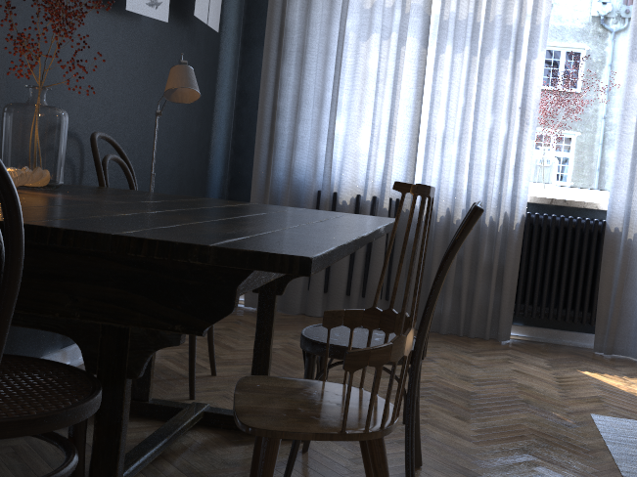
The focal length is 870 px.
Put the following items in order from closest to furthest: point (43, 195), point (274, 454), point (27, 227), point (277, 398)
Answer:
point (27, 227) → point (274, 454) → point (277, 398) → point (43, 195)

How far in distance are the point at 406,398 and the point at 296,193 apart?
289 centimetres

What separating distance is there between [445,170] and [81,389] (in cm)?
365

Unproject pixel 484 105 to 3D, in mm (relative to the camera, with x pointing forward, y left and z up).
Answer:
(4843, -931, 747)

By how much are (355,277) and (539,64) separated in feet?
5.20

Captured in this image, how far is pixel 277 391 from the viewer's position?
187 centimetres

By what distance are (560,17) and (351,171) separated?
1.56 meters

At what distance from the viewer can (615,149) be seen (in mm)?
4768

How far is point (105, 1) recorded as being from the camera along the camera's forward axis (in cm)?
337

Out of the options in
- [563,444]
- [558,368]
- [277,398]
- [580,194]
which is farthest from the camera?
[580,194]

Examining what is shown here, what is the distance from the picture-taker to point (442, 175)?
4890 mm

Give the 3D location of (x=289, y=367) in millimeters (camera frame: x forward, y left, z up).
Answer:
(3758, 127, -556)

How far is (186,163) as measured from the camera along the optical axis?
4544 millimetres

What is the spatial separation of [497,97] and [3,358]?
370 cm

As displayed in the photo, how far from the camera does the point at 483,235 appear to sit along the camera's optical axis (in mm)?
4865

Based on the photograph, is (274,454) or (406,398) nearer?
(274,454)

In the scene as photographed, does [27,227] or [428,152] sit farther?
[428,152]

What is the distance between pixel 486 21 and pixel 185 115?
175 centimetres

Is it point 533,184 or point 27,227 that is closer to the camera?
point 27,227

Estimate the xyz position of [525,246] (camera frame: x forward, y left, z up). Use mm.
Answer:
(4893, -1171, -47)

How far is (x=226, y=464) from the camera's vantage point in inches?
97.3

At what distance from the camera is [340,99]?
199 inches

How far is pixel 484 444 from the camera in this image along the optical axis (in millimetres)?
2919
